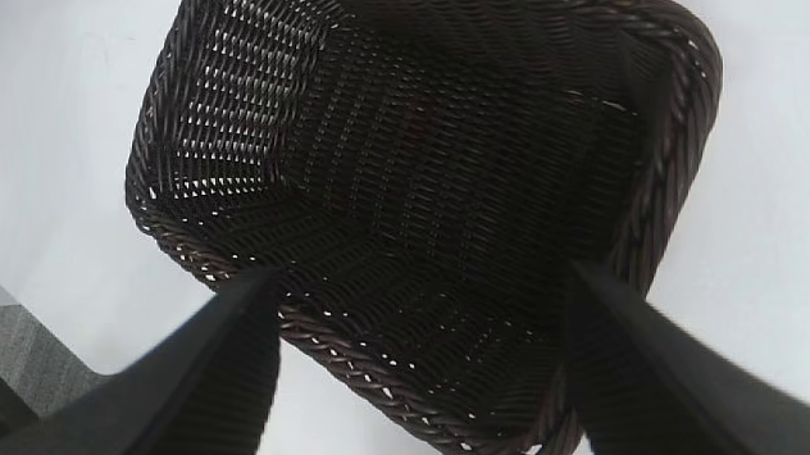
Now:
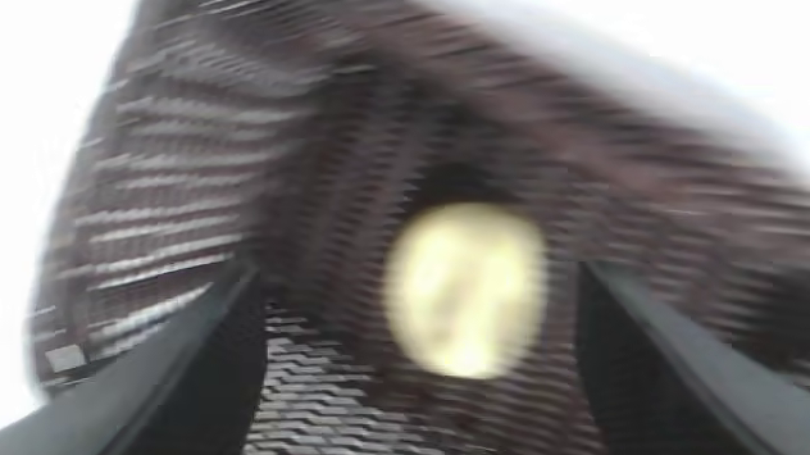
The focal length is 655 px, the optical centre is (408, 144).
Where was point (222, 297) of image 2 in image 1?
on the gripper
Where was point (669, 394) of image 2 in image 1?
on the gripper
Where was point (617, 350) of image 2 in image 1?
on the gripper
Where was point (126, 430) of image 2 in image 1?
on the gripper
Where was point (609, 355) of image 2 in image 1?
on the gripper
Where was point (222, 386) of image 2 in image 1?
on the gripper
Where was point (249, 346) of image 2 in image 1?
on the gripper
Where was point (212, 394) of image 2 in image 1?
on the gripper
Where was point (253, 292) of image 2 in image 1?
on the gripper
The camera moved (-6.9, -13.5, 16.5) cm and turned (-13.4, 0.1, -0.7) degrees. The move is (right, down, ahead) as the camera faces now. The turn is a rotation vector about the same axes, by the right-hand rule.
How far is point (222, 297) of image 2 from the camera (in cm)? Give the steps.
Match in image 1: it moves with the camera, so can't triangulate
Depth by eye ~ 10.4 cm
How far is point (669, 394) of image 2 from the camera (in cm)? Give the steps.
Match in image 1: it moves with the camera, so can't triangulate
Depth by eye ~ 8.3 cm
